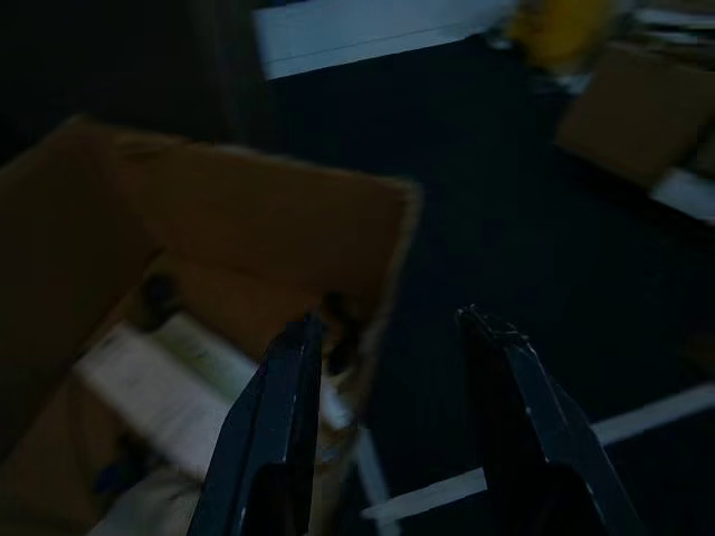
How far is point (680,168) from me, looking through this camera?
=> Approximately 95.5 centimetres.
Depth reading at point (159,149)?
=> Approximately 42.1 centimetres.
Is point (146,481) at less than 60 centimetres from the camera?
=> Yes.
What's the range from the camera to point (78,450)?
=> Approximately 41.5 centimetres.
I want to know how far point (301,356) is from the camera.
=> Approximately 8.5 centimetres.
What's the depth of point (97,461) in this frame?
=> Approximately 40.8 centimetres.
For this image, is point (146,269) less than 90 centimetres away from the camera?
=> Yes.
Could you work out the distance between point (301,356) and point (680,168)?
=> Approximately 113.1 centimetres.
